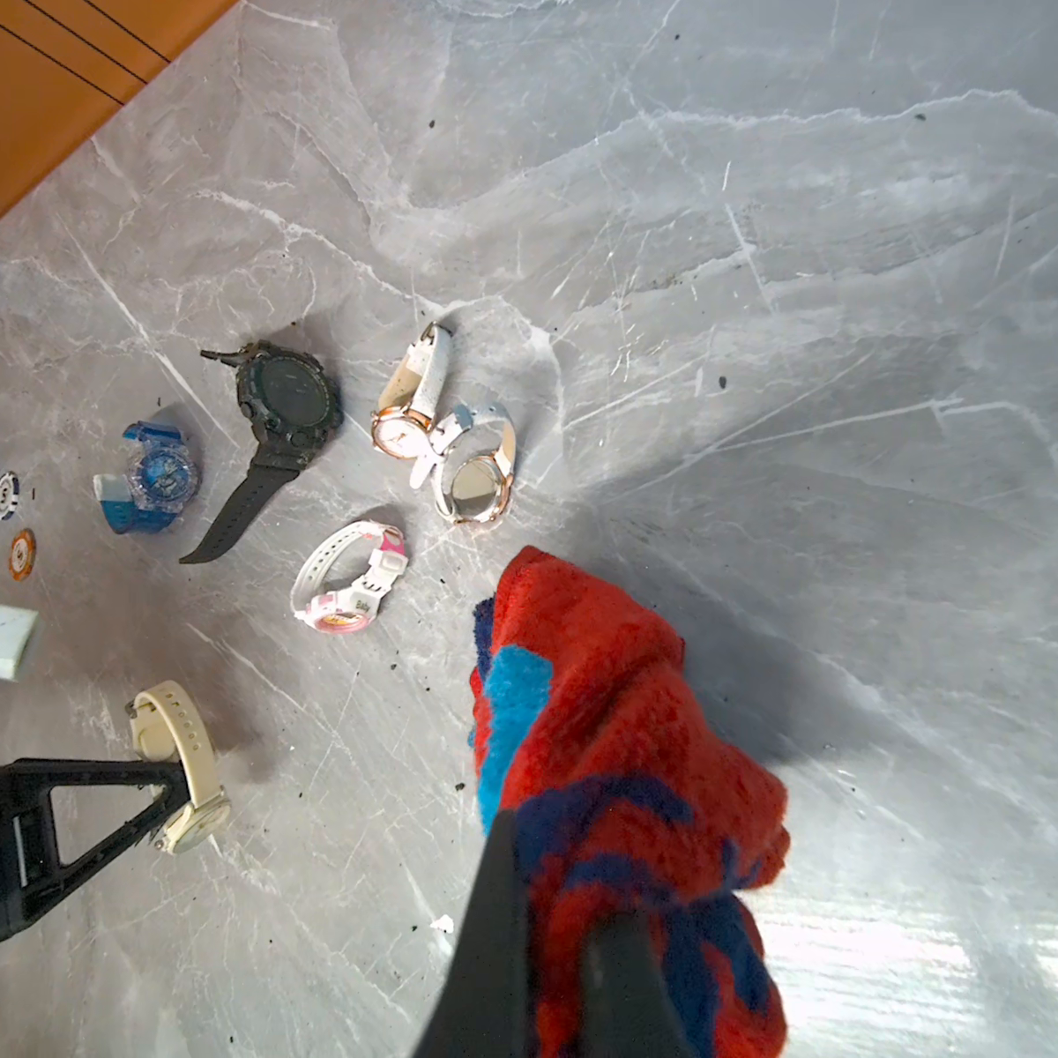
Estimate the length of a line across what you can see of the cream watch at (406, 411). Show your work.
Actual size ≈ 6.3 cm
Edges: (396, 456), (424, 331)
Size in the image = √((424 − 396)² + (456 − 331)²) = 128 px
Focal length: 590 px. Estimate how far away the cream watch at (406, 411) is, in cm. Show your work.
Depth = focal length × actual size ÷ size in the image = 590 × 6.3 ÷ 128 = 29.0 cm
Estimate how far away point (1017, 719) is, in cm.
19.0
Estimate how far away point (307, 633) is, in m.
0.34
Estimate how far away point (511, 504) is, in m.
0.29
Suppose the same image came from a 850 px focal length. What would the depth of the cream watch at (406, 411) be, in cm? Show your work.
Depth = focal length × actual size ÷ size in the image = 850 × 6.3 ÷ 128 = 41.8 cm
